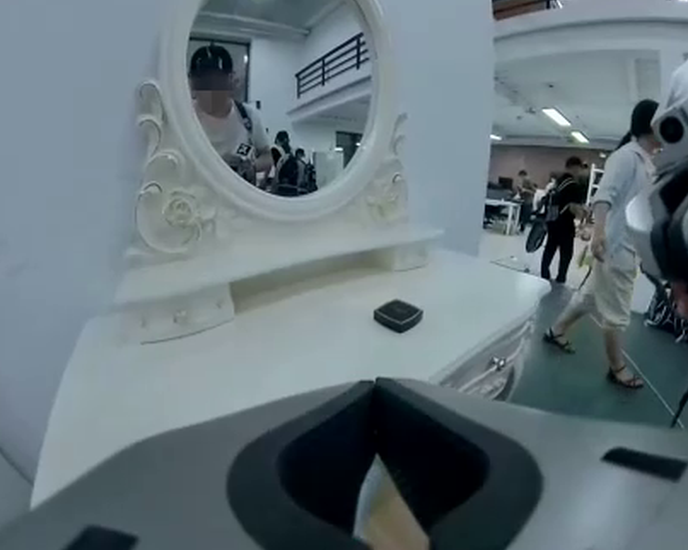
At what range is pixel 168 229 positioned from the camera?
428mm

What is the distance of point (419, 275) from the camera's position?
2.036 ft

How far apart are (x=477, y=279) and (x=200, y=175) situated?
2.121 feet

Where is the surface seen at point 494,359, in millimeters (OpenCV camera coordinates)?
(288, 171, 447)

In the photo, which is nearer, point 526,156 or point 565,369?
point 565,369

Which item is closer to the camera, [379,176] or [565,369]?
[379,176]

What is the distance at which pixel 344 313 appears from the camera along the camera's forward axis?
1.559 ft

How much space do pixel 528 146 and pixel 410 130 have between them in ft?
15.209

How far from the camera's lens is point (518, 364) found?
0.576m

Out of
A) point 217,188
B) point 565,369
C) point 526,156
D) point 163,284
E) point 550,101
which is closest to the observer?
point 163,284

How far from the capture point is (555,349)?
124.3 cm

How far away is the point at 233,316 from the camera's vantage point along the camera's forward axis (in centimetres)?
45.0

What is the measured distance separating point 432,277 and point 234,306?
1.469 feet

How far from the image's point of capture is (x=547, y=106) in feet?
8.476

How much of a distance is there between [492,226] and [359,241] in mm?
4857

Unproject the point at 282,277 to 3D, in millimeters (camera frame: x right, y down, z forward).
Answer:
(-137, 7, 574)

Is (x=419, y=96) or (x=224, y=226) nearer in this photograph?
(x=224, y=226)

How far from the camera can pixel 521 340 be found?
49.7 cm

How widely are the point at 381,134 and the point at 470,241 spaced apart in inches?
25.91

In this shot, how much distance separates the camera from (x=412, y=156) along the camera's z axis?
27.07 inches

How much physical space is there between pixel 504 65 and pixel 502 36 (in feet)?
1.238

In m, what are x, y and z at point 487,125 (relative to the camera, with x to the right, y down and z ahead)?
(0.588, -0.618, 0.867)

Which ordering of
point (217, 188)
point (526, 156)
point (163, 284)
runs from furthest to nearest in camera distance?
point (526, 156), point (217, 188), point (163, 284)
